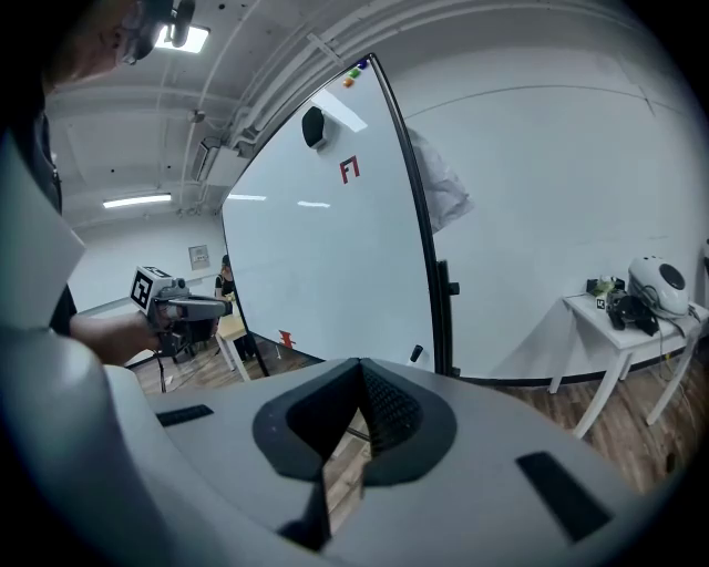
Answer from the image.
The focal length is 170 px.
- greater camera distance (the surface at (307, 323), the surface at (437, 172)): surface at (307, 323)
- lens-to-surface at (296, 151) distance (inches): 17.1
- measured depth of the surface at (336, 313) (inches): 19.3
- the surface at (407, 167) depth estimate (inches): 11.4
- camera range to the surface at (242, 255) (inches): 31.9
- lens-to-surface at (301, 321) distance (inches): 23.8
